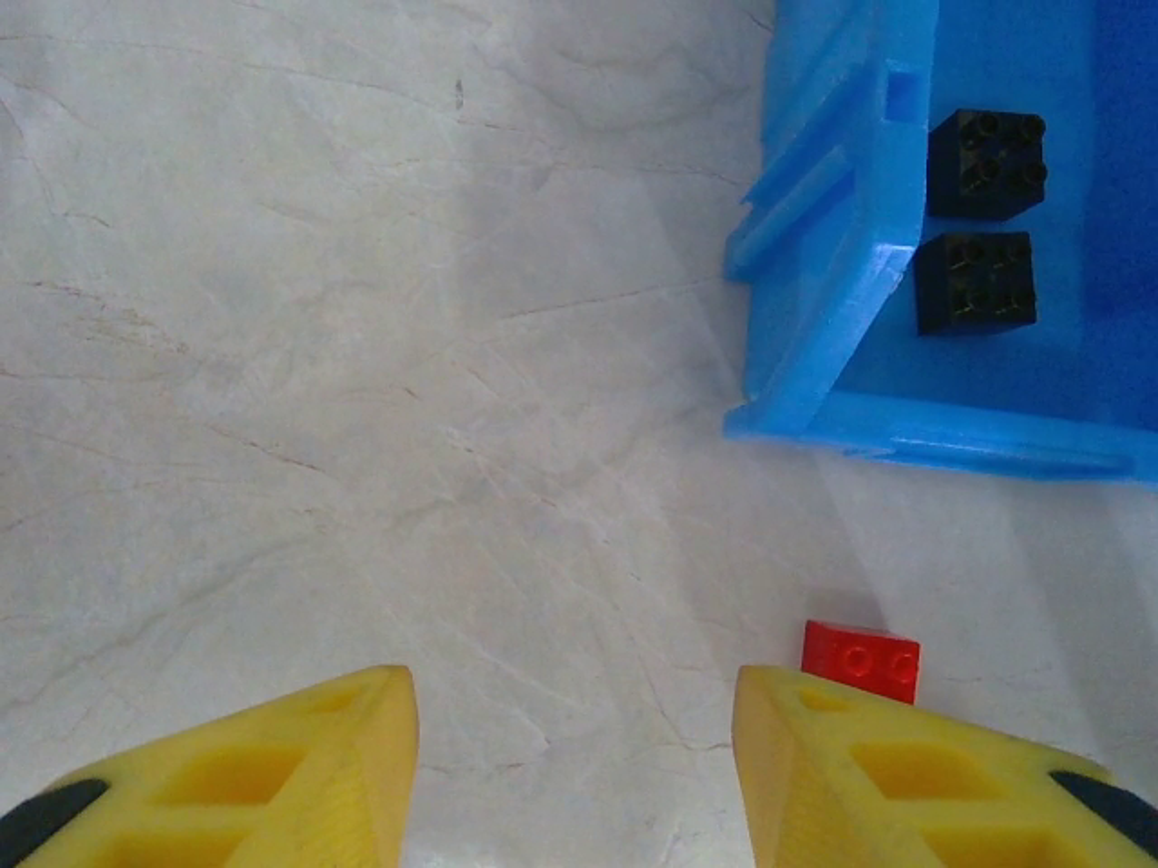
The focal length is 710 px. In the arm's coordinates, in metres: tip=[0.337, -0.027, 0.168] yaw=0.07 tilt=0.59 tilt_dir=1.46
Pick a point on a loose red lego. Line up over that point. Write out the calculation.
Loose red lego: pixel (862, 660)
Where the gripper would land: (519, 595)
Error right in the picture: about 0.110 m
Error up in the picture: about -0.021 m
Picture right, in the arm's axes = (cos(yaw), sin(yaw)) = (cos(0.07), sin(0.07)) = (0.998, 0.070)
Picture up, in the arm's axes = (-sin(yaw), cos(yaw)) = (-0.070, 0.998)
Move = error right * picture right + error up * picture up = 0.110 * (0.998, 0.070) + (-0.021) * (-0.070, 0.998) = (0.111, -0.013) m
New position = tip + move = (0.337, -0.027) + (0.111, -0.013) = (0.448, -0.040) m
Distance to move = sqrt(0.111^2 + (-0.013)^2) = 0.112 m
Lined up before the move (within 0.02 m)? 0.112 >= 0.02, so no
